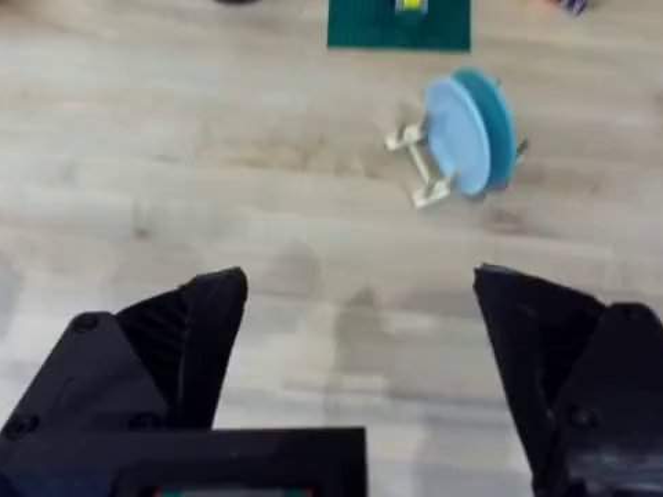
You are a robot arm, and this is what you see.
Let me know whether point [470, 424] is farther from the camera than 10 inches. Format: JSON
Answer:
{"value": true}
Let me know whether the dish rack @ [413, 156] is farther from the camera than 30 inches. Format: JSON
Answer:
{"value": false}
Let me know whether point [496, 152] is farther from the camera than 8.3 inches. Format: JSON
Answer:
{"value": true}
Let me know whether point [296, 217] is farther from the camera than 30 inches. Format: JSON
Answer:
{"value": false}
Let me know whether point [424, 109] is farther from the camera than 38 inches. Format: JSON
Answer:
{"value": false}
Let me know whether point [8, 159] is farther from the camera than 30 inches. Format: JSON
Answer:
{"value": false}
